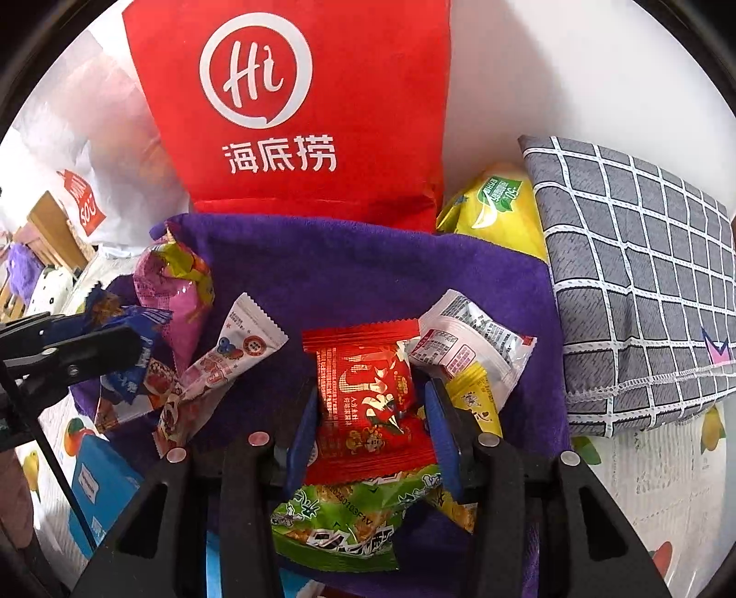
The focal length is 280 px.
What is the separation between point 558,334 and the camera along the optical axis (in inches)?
5.54

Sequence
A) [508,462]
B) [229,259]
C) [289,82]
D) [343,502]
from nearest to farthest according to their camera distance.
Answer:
[508,462], [343,502], [289,82], [229,259]

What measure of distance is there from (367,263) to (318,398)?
12.4 cm

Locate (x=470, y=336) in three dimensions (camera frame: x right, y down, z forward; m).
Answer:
(0.056, 0.013, 0.158)

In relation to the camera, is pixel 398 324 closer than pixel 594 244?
Yes

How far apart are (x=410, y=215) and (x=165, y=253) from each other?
0.166 metres

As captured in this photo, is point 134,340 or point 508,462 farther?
point 134,340

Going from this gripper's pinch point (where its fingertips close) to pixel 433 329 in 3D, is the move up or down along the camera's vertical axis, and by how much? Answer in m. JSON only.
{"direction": "up", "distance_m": 0.027}

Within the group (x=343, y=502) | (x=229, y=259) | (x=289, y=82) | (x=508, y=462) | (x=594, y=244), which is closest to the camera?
(x=508, y=462)

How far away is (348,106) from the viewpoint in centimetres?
12.8

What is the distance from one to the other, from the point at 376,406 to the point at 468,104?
251 millimetres

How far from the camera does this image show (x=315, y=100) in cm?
12.6

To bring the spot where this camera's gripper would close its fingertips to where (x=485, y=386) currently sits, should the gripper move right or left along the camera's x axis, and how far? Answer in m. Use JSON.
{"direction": "right", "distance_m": 0.053}

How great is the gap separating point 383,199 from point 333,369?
0.403 ft

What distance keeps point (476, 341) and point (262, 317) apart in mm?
127

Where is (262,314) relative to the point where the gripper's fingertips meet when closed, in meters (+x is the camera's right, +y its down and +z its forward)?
(-0.068, -0.036, 0.033)

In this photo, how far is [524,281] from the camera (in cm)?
16.5

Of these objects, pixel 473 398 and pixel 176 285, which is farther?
pixel 176 285

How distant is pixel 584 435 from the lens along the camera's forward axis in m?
0.120

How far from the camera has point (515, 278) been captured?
6.62 inches

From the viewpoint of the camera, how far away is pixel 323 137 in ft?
0.479

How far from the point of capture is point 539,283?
0.523ft

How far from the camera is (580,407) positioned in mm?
123

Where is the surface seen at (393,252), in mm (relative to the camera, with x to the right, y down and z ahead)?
(14, -42, 195)

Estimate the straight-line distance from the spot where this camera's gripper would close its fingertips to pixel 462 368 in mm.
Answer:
48

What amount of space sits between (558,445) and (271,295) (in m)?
0.209

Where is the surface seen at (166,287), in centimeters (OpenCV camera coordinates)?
(-14.0, -1.8, 15.4)
